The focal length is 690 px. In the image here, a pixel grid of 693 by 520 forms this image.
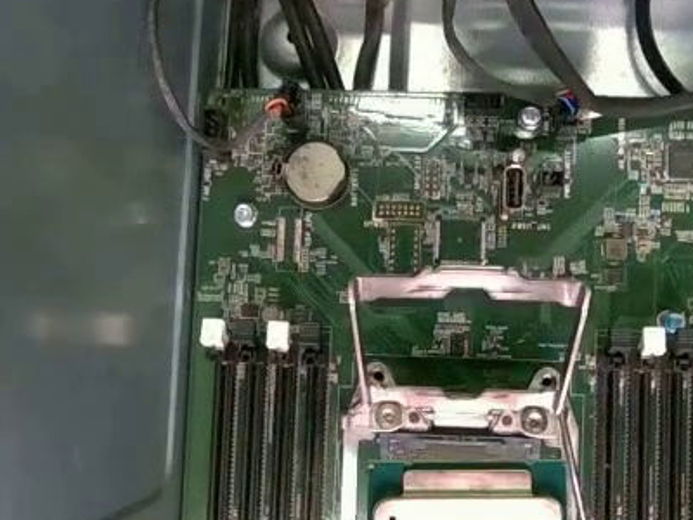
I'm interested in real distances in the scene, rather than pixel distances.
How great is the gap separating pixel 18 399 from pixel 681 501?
18.7 centimetres

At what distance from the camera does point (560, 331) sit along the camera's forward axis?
217 mm

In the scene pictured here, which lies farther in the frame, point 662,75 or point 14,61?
point 662,75

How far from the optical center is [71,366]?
16.8 centimetres

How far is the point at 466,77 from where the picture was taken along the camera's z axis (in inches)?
9.69

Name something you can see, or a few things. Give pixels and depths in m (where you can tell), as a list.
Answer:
- case wall (32, 210): 0.149 m
- cpu cover (466, 285)

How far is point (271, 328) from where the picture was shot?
0.700ft

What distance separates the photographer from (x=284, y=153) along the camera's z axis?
0.232m

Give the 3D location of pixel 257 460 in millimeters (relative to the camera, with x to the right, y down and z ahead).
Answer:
(-28, 65, 224)

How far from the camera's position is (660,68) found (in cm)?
22.5

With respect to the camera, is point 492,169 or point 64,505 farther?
point 492,169

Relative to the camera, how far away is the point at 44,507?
0.158m

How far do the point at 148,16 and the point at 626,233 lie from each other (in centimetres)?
16.0

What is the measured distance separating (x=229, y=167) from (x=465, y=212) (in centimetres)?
8.2

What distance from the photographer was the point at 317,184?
229 mm

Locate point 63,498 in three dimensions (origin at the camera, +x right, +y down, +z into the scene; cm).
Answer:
(-6.6, 5.6, 16.6)

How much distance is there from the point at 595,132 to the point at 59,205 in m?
0.163
